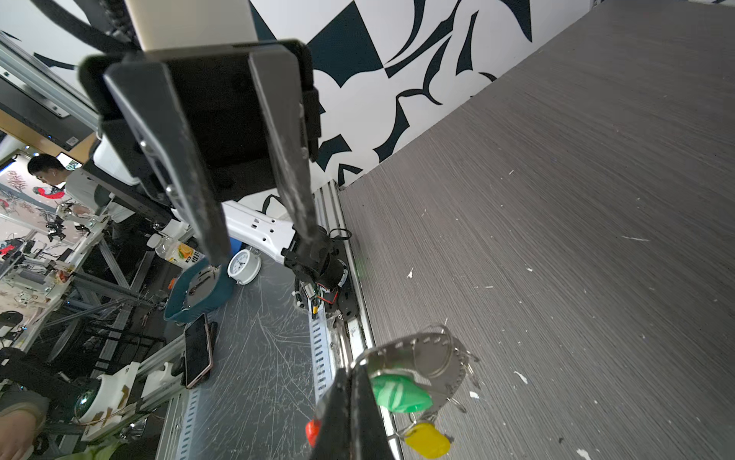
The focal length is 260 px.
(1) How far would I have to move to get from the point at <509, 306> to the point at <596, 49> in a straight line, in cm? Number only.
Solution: 50.5
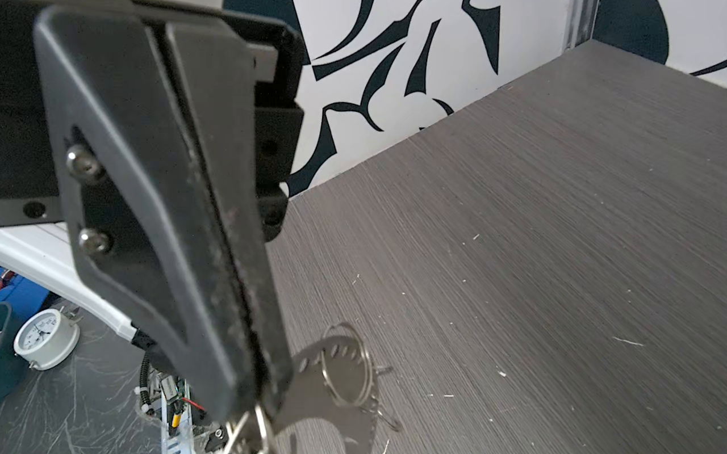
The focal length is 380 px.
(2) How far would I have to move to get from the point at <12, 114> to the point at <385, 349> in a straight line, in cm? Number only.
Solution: 41.3
